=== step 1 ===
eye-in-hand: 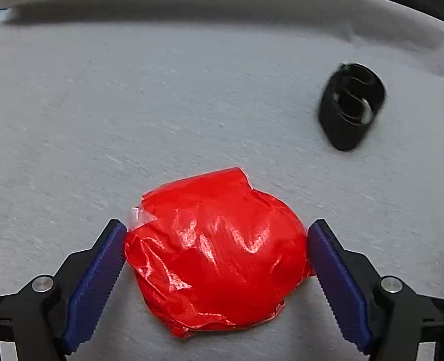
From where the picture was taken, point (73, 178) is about 15.9 cm away.
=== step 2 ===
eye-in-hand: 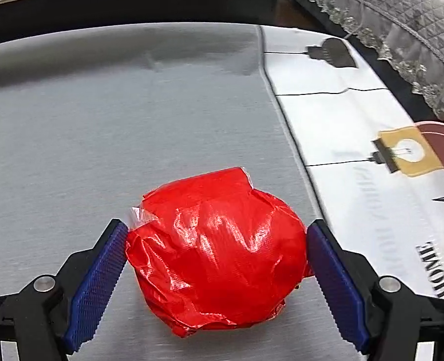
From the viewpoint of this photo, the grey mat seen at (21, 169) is 21.3 cm away.
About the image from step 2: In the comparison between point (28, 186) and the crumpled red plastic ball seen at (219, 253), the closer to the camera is the crumpled red plastic ball seen at (219, 253).
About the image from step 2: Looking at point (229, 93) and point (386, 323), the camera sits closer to point (386, 323).
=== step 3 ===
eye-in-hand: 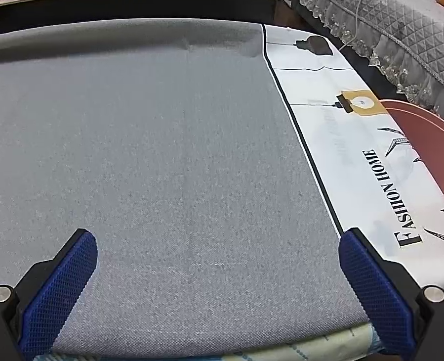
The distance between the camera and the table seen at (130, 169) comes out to 27.0 cm.
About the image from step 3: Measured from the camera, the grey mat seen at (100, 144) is 28.8 cm away.
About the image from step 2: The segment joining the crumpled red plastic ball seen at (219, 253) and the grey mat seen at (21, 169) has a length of 19.7 cm.
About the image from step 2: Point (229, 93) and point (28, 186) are 20.7 cm apart.
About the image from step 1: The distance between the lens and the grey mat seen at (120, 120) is 18.5 cm.
